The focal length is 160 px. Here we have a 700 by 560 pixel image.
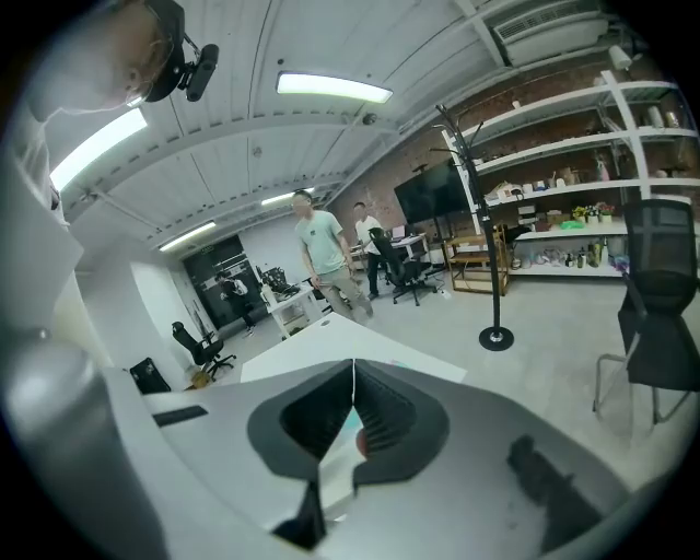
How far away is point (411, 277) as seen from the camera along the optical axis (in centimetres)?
221.0

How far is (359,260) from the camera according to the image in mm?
5361

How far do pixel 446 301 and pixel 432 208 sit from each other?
1.43 metres

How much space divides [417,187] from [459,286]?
1.64 m

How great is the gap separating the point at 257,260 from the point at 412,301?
4.28 metres

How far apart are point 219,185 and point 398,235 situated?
3.53 meters

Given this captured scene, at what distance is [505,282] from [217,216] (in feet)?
16.14

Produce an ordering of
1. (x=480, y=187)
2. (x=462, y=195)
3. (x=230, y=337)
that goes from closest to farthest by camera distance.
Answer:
(x=480, y=187)
(x=462, y=195)
(x=230, y=337)

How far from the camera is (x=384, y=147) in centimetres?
272.0

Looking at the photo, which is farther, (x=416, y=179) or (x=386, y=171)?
(x=386, y=171)

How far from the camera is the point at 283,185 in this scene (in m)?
3.33

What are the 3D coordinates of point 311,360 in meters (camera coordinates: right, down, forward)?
(-0.179, 0.326, 0.622)

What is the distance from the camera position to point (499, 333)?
42.17 inches

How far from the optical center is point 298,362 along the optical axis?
638 mm

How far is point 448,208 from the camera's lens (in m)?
2.08

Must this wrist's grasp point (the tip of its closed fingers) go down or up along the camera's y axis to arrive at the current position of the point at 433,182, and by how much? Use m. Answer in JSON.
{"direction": "up", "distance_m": 1.486}

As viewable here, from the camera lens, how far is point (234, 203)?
111.03 inches

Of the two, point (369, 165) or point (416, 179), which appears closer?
point (416, 179)

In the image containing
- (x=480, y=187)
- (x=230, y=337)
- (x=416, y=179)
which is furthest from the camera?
(x=230, y=337)

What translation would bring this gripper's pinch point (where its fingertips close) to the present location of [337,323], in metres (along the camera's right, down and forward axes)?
(-0.085, 0.171, 0.739)

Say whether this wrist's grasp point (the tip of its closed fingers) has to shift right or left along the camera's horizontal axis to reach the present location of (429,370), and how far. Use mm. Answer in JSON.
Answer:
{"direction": "right", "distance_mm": 199}

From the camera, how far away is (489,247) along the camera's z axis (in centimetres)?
90.2

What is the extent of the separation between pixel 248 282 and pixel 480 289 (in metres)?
5.39

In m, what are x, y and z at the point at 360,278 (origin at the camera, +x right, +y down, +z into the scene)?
(0.152, -0.059, 4.658)

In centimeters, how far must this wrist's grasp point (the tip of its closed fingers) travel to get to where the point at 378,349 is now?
47.7

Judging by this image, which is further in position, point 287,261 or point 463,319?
point 287,261

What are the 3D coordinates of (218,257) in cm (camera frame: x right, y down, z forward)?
(-387.8, -65.0, 386.6)
